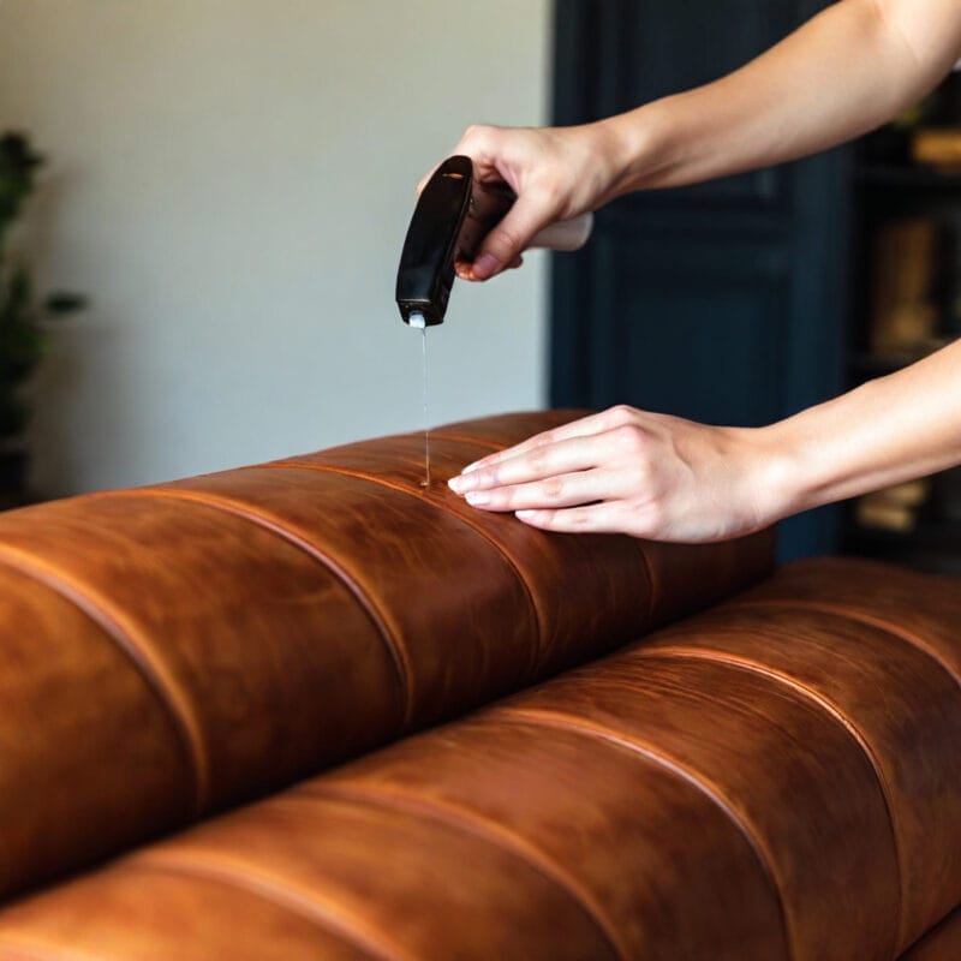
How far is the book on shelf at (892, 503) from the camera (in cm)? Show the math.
Endpoints: (854, 518), (928, 496)
Real size ≈ 21.8 cm
Size in the image = sqrt((928 - 854)^2 + (518 - 496)^2) = 77 px
Focal length ≈ 1390 px
Distance = focal length * real size / size in the image = 1390 * 21.8 / 77 = 393.5 cm
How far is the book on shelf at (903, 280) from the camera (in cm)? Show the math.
Endpoints: (907, 218), (901, 359)
Real size ≈ 39.7 cm
Size in the image = sqrt((907 - 901)^2 + (359 - 218)^2) = 141 px
Distance = focal length * real size / size in the image = 1390 * 39.7 / 141 = 391.4 cm
